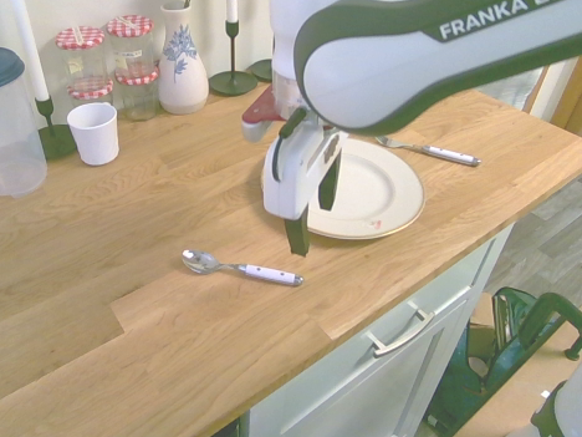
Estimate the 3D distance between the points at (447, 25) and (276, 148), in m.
0.188
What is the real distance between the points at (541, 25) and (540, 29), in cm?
0.2
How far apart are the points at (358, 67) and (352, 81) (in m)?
0.010
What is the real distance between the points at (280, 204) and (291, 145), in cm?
6.1
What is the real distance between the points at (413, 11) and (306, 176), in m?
0.217
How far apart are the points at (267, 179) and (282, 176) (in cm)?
1.7
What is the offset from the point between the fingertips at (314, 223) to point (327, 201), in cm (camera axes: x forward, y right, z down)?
2.2, 2.2, -2.6
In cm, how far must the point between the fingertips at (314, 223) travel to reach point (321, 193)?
4.3
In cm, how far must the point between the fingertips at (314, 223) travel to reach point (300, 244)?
5.0
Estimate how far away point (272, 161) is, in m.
0.443
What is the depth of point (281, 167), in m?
0.454
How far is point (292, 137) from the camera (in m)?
0.462
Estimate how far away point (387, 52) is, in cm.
30.4
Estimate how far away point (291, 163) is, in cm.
44.9
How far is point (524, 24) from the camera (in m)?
0.265
